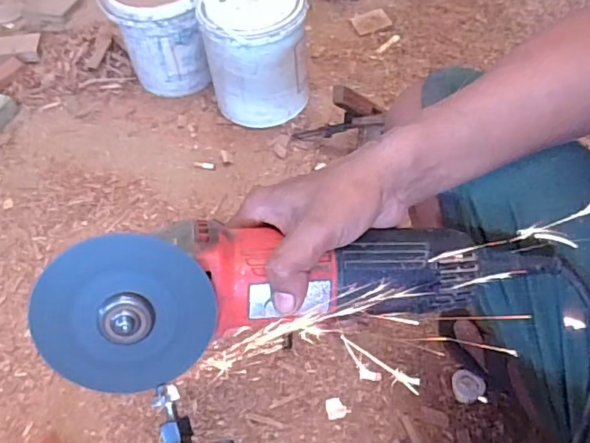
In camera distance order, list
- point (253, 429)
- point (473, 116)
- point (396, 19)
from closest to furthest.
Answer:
point (473, 116)
point (253, 429)
point (396, 19)

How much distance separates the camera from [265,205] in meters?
0.341

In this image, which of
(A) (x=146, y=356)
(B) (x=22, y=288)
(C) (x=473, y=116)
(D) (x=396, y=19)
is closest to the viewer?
(A) (x=146, y=356)

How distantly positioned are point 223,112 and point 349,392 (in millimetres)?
575

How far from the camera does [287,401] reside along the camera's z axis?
0.695 meters

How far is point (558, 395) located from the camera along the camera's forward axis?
0.432 metres

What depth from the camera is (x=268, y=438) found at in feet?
2.194

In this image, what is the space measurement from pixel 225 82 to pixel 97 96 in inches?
13.08

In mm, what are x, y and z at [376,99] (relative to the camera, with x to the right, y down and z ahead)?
(160, -240, 1056)

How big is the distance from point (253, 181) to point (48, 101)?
501mm

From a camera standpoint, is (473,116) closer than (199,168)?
Yes

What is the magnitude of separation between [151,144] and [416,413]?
2.192 ft

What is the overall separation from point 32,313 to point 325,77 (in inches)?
36.80

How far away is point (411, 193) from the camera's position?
1.150ft

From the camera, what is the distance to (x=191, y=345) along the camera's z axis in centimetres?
29.6

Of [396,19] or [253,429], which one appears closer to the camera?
[253,429]

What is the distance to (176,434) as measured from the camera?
29.3 centimetres

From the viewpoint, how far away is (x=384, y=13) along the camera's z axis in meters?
1.232

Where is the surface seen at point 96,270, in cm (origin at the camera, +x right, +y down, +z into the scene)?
(-10.0, 2.4, 27.0)

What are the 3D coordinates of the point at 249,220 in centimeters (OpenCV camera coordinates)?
(-3.0, -0.1, 34.9)

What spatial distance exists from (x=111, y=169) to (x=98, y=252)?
75.6 cm

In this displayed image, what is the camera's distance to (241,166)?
96.5cm

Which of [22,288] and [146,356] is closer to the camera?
[146,356]
